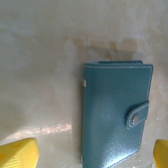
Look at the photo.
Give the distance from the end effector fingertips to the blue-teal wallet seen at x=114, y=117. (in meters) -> Around 0.05 meters to the blue-teal wallet seen at x=114, y=117.
